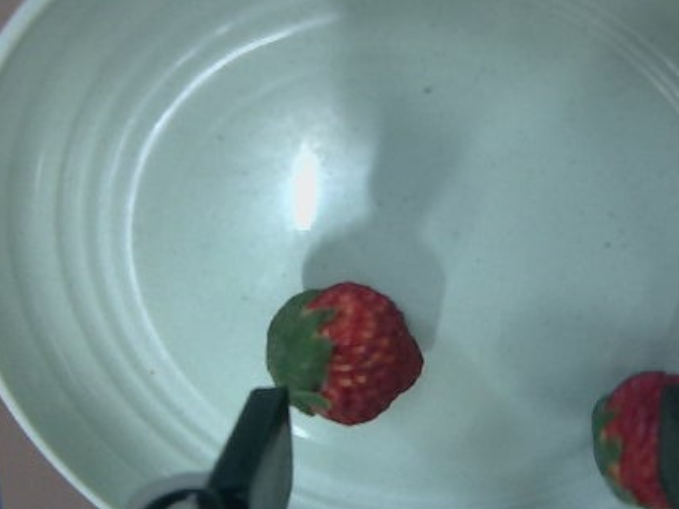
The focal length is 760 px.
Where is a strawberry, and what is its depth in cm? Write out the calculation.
Location: (344, 352)
Edges: (296, 296), (387, 406)
Apparent size = sqrt((387 - 296)^2 + (406 - 296)^2) = 143 px
Actual size: about 3.2 cm
Distance = focal length * actual size / apparent size = 760 * 3.2 / 143 = 17.0 cm
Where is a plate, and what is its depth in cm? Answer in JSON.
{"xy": [441, 85], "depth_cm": 15.2}
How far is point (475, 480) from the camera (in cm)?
20.9
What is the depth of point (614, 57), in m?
0.141
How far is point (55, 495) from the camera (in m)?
0.247
